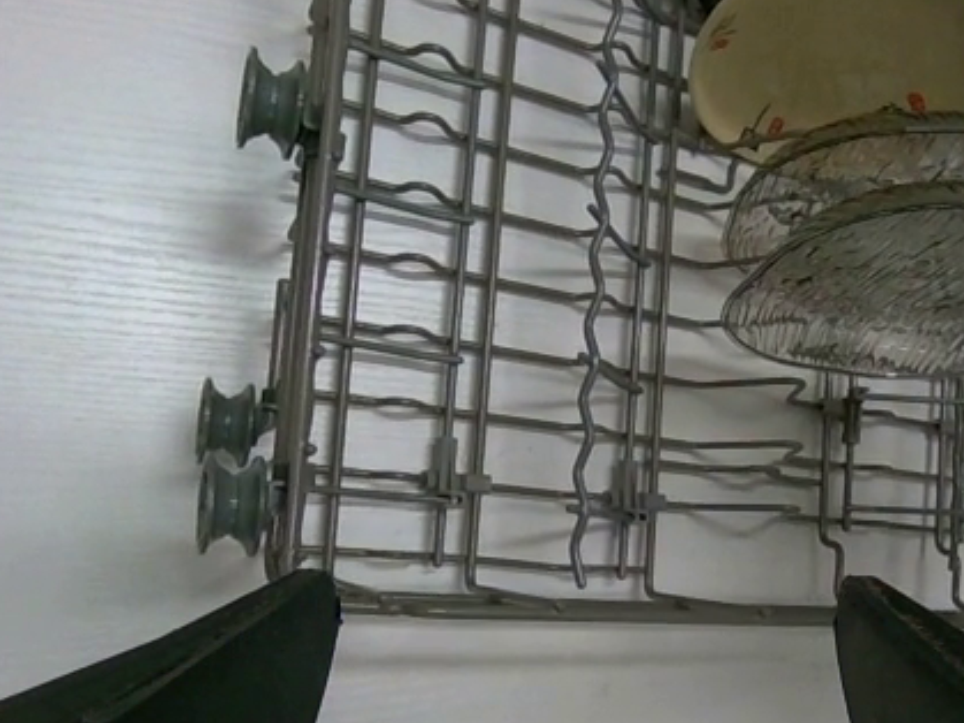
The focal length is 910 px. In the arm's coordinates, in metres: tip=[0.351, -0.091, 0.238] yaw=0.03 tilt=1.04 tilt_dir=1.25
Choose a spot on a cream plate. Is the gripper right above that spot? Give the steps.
Cream plate: pixel (852, 24)
Where the gripper would land: (305, 566)
Gap right in the picture ≈ 0.200 m
Gap up in the picture ≈ 0.229 m
Picture right, in the arm's axes = (cos(yaw), sin(yaw)) = (cos(0.03), sin(0.03)) = (1.000, 0.030)
Picture up, in the arm's axes = (-sin(yaw), cos(yaw)) = (-0.030, 1.000)
Move = gap right × picture right + gap up × picture up = 0.200 × (1.000, 0.030) + 0.229 × (-0.030, 1.000) = (0.193, 0.235) m
Goal = tip + move = (0.351, -0.091) + (0.193, 0.235) = (0.544, 0.144) m
Distance to move = √(0.193² + 0.235²) = 0.304 m
Lined up (within 0.02 m)? 0.304 ≥ 0.02, so no
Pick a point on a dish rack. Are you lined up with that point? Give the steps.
Dish rack: pixel (509, 413)
Where the gripper would land: (305, 566)
Gap right in the picture ≈ 0.082 m
Gap up in the picture ≈ 0.065 m
Picture right, in the arm's axes = (cos(yaw), sin(yaw)) = (cos(0.03), sin(0.03)) = (1.000, 0.030)
Picture up, in the arm's axes = (-sin(yaw), cos(yaw)) = (-0.030, 1.000)
Move = gap right × picture right + gap up × picture up = 0.082 × (1.000, 0.030) + 0.065 × (-0.030, 1.000) = (0.080, 0.067) m
Goal = tip + move = (0.351, -0.091) + (0.080, 0.067) = (0.431, -0.024) m
Distance to move = √(0.080² + 0.067²) = 0.104 m
Lined up (within 0.02 m)? 0.104 ≥ 0.02, so no
